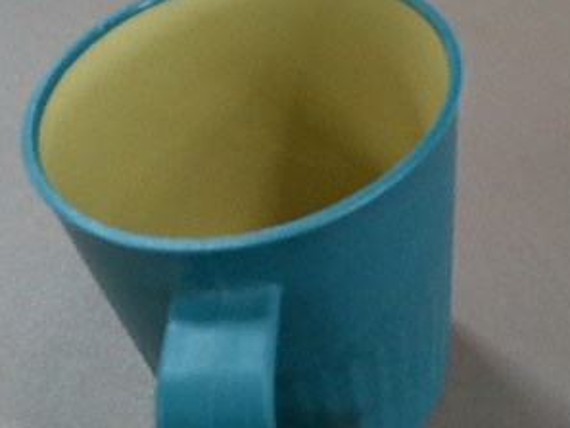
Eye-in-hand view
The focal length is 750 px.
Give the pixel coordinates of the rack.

I can't see the rack here.

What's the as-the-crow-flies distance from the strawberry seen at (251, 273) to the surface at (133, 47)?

I can't see the strawberry here.

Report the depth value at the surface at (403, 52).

approx. 15.5 centimeters

